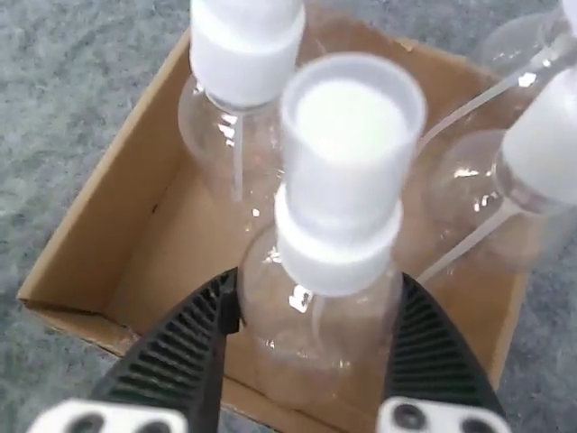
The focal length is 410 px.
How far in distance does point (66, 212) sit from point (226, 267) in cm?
8.2

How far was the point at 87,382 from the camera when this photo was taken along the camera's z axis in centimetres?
17.4

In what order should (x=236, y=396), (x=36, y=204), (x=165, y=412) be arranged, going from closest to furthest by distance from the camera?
(x=165, y=412), (x=236, y=396), (x=36, y=204)

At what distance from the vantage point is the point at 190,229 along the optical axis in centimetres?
20.2

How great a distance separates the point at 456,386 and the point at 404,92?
6.2 centimetres

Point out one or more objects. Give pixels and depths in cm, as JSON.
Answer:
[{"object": "bottle", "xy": [315, 334], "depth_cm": 11.3}]

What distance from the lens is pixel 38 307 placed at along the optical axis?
0.490 feet

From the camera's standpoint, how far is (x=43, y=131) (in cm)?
21.3

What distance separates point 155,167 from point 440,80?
141mm

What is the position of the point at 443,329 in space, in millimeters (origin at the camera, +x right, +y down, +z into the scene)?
(37, 29, 104)

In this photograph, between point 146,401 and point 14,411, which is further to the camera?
point 14,411

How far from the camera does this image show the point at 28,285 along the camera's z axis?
0.472ft

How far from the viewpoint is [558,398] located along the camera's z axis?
0.174 m

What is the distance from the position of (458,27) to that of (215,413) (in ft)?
0.825

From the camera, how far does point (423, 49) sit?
7.11 inches

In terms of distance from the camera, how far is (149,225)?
20.5cm

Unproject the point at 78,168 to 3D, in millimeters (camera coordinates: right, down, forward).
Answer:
(-110, -25, 206)

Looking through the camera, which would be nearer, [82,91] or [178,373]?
[178,373]
